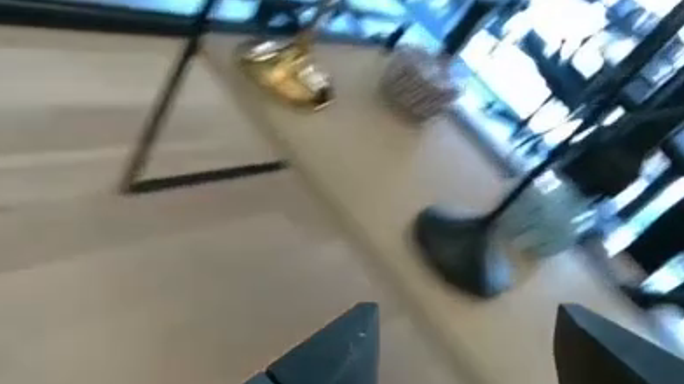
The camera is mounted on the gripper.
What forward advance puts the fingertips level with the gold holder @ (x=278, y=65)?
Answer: 27.1 cm
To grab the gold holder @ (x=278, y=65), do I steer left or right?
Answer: left
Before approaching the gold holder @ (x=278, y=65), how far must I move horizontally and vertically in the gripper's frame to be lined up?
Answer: left: 9.6 cm, up: 3.1 cm
